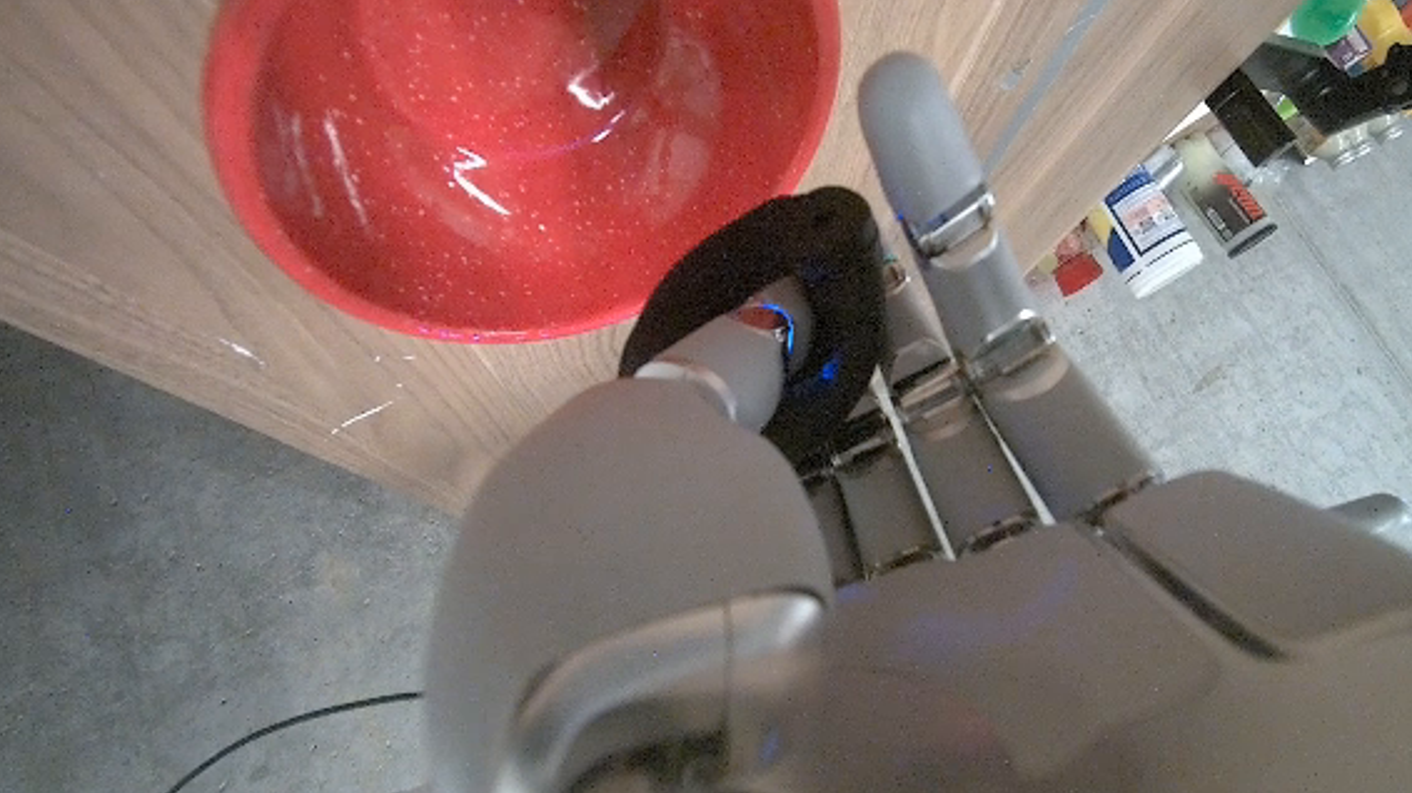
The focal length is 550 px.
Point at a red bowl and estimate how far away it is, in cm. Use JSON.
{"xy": [510, 110], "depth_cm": 18.9}
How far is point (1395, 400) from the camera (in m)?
1.182
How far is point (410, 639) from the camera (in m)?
0.747
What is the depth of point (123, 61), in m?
0.135
